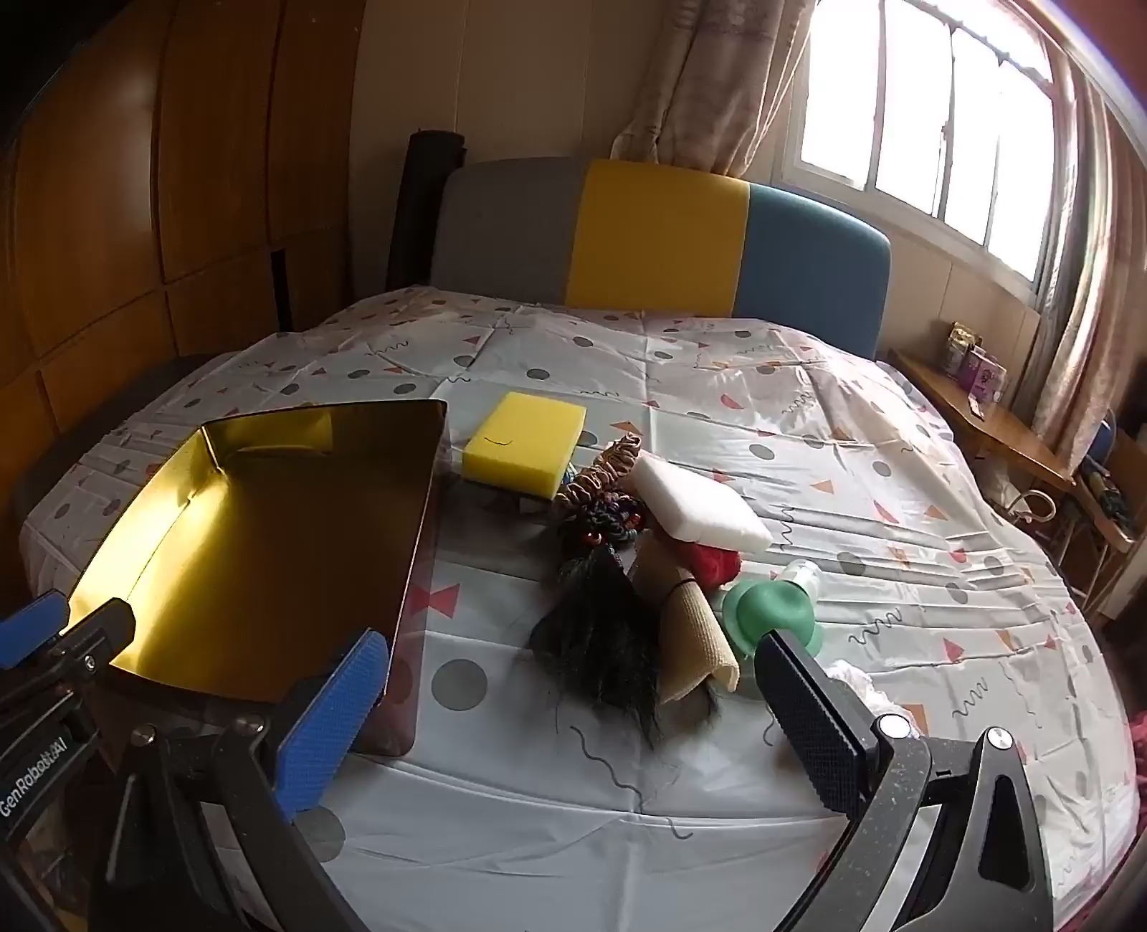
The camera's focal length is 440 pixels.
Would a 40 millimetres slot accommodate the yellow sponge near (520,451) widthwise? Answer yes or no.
No.
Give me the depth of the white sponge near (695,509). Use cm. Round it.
23
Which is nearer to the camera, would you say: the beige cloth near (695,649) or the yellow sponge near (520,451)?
beige cloth
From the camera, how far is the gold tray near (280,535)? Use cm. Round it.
29
